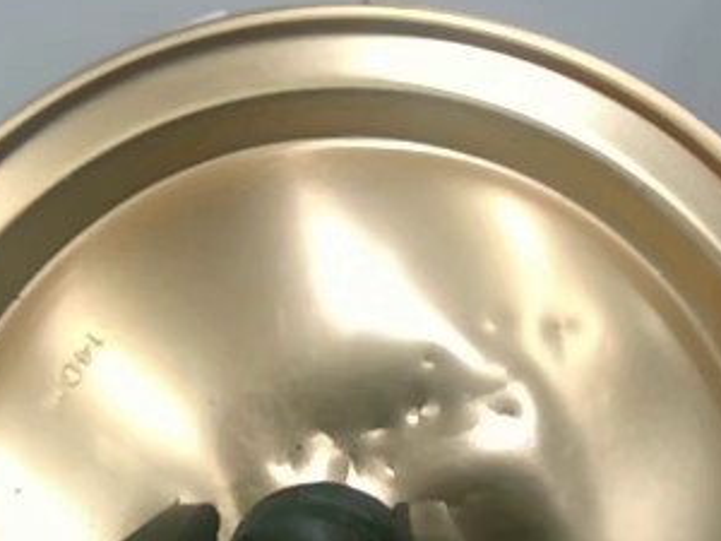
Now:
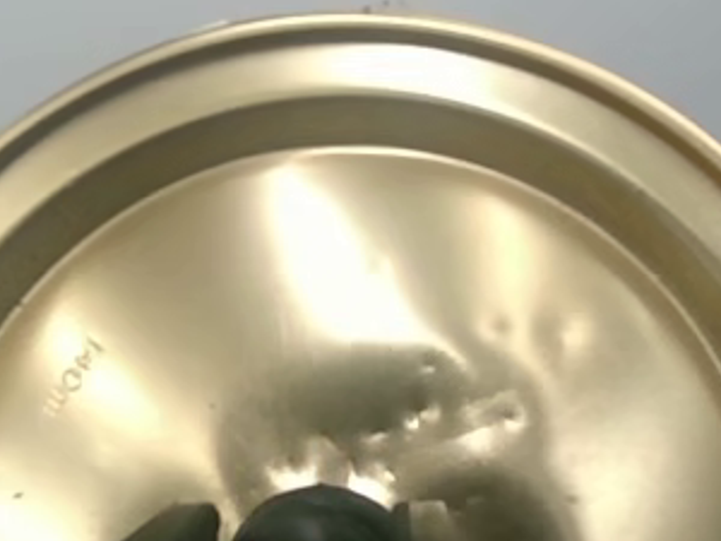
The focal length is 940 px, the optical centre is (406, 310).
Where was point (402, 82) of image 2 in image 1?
moved
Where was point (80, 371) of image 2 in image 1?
moved
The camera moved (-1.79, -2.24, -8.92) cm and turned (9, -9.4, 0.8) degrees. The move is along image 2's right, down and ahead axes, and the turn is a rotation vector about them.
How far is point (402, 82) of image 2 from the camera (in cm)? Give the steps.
Same point in image 1: it moved, so can't triangulate
Depth by eye: about 14.3 cm
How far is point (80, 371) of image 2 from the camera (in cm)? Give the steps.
Same point in image 1: it moved, so can't triangulate
Depth by eye: about 14.8 cm
